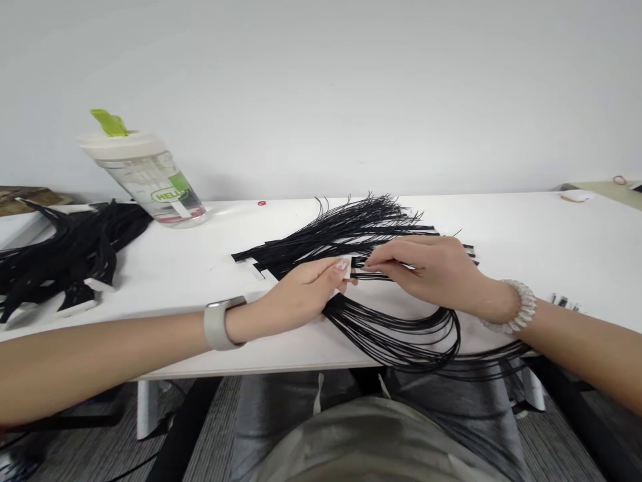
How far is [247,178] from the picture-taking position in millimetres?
1318

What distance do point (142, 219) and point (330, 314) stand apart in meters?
0.425

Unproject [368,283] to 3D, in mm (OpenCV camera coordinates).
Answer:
(61, 72, 273)

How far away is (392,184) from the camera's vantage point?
130.6 cm

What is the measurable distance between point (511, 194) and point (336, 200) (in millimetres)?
389

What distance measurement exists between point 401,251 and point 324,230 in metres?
0.200

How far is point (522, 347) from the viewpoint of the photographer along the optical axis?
183 millimetres

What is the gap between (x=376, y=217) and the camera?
0.384m

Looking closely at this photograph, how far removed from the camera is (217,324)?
18.9 cm

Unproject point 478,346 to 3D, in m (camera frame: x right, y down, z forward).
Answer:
(0.149, 0.133, 0.193)

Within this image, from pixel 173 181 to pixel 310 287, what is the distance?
0.343 metres

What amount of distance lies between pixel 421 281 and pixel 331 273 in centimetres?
8.2

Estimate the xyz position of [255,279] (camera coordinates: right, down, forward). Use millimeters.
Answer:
(-80, 64, 288)

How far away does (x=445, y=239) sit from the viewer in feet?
0.550

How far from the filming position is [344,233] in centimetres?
34.9

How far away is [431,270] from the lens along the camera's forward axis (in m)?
0.160

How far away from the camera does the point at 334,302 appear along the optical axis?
0.211 meters
